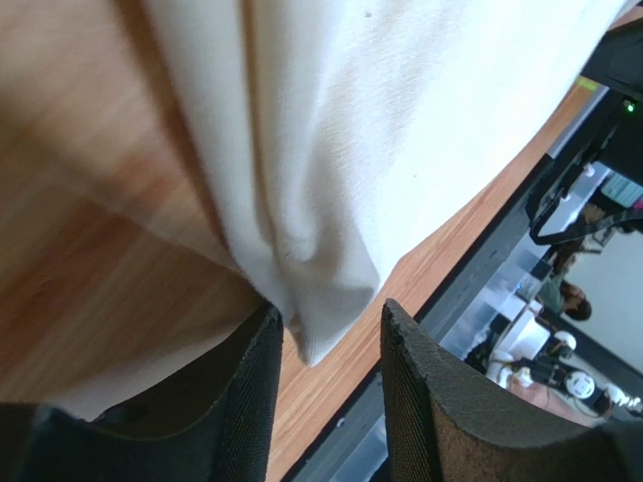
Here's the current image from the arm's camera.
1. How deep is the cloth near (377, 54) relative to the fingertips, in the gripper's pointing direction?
Estimated 13mm.
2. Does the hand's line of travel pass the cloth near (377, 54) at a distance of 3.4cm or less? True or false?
false
